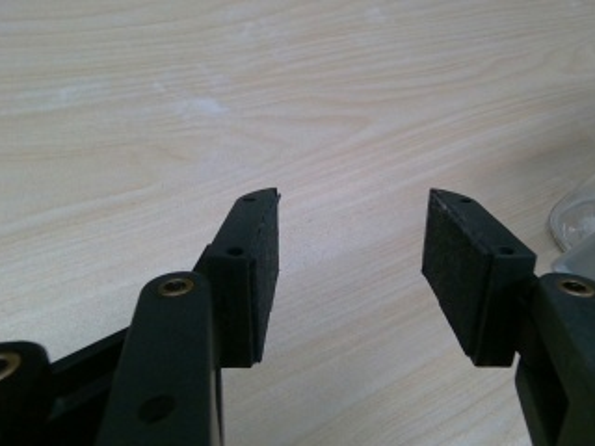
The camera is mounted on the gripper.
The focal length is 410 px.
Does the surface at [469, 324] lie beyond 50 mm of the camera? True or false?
true
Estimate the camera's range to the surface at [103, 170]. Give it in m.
It's roughly 0.193 m from the lens.
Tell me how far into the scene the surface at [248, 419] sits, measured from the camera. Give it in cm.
The depth is 14.4 cm.
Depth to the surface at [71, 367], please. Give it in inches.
Close to 2.6 in.
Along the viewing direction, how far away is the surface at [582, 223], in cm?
19.1 cm.
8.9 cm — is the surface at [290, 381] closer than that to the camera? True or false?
false
